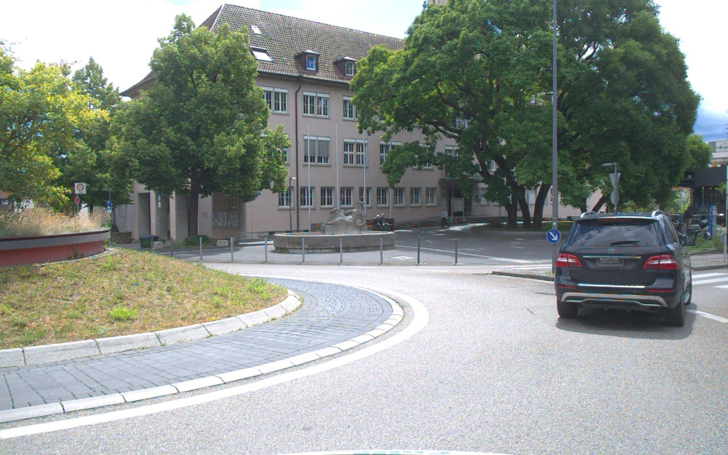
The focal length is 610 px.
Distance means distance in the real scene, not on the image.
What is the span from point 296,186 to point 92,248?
36245mm

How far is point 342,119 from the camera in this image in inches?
1955

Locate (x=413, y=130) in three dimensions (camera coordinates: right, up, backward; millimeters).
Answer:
(3236, 6546, -45203)

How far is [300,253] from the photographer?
27.4 metres

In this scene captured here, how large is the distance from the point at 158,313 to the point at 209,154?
24438mm

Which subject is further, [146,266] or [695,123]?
[695,123]

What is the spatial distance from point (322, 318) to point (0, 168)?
5.24 metres

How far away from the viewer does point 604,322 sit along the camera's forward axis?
32.1 ft

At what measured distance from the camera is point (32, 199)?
10765mm

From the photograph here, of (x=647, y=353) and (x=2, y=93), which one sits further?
(x=2, y=93)

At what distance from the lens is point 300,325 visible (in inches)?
364

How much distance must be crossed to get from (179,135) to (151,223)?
19810 mm

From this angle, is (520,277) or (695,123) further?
(695,123)

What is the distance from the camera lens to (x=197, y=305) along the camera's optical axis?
9.33 m

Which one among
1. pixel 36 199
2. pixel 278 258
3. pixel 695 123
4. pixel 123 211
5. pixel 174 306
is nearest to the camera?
pixel 174 306

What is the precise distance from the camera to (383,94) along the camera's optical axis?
135ft

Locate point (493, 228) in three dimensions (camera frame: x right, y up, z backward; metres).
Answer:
(9.07, -0.29, -44.95)

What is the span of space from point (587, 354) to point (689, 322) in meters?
2.94

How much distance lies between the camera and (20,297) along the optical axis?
26.5 feet

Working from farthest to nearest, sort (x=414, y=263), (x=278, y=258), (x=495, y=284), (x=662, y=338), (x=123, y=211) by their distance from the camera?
(x=123, y=211) → (x=278, y=258) → (x=414, y=263) → (x=495, y=284) → (x=662, y=338)

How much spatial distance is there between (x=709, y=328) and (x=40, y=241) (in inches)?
405

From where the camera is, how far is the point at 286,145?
37891mm

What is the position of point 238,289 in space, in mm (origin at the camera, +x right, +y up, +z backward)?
(-2385, -1136, -11113)
